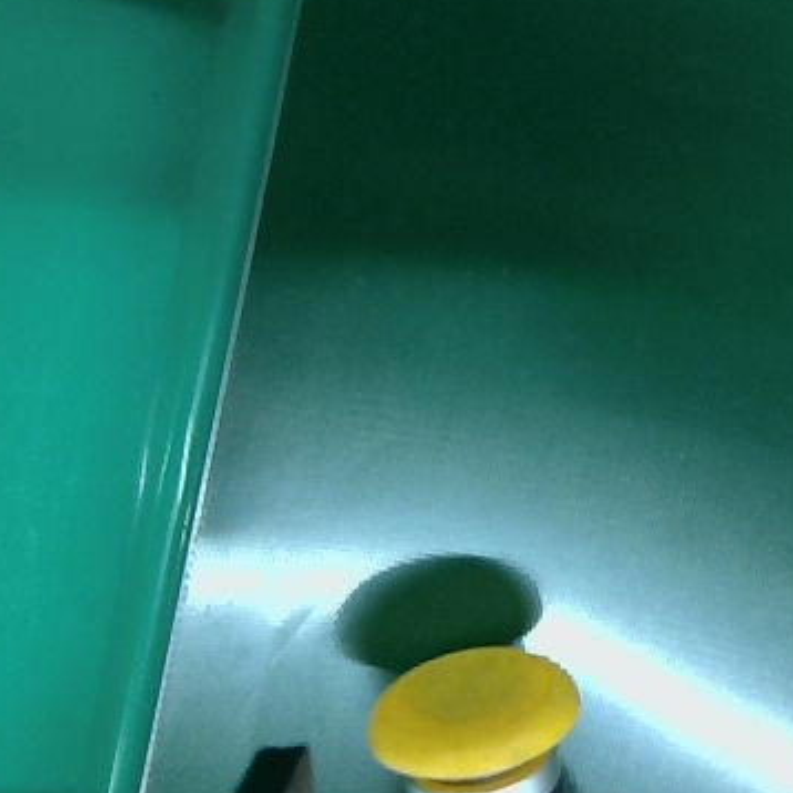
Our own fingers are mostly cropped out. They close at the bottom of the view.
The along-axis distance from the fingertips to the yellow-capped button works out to 1.0in.
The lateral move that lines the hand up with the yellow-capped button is 1.0in to the left.
